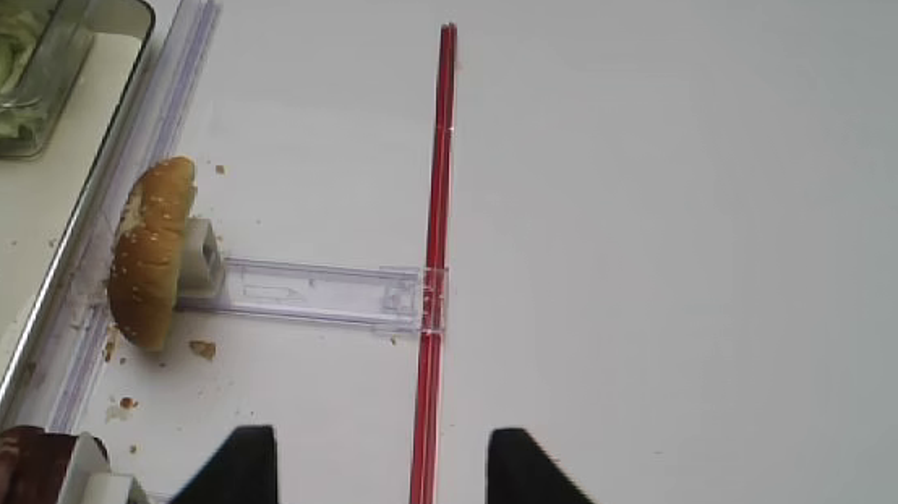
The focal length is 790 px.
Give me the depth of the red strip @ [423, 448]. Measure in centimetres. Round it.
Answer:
approximately 36 centimetres
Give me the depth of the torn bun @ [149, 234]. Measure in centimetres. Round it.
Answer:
approximately 33 centimetres
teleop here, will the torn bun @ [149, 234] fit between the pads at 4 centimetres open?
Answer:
yes
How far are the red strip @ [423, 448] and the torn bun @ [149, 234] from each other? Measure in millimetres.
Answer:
approximately 154 millimetres
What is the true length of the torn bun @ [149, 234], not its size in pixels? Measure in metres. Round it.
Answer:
approximately 0.08 metres
